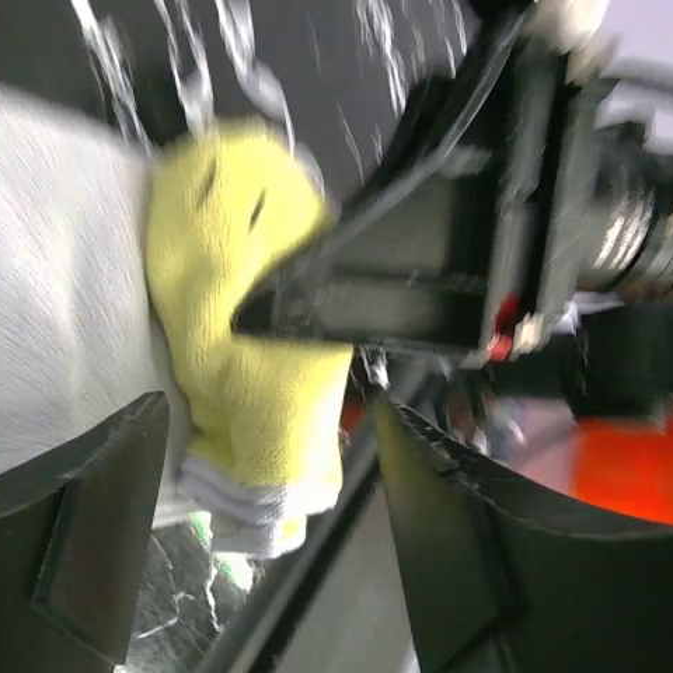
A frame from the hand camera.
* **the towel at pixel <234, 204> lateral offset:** 0.4 in left
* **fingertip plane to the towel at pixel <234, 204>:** 2.1 in
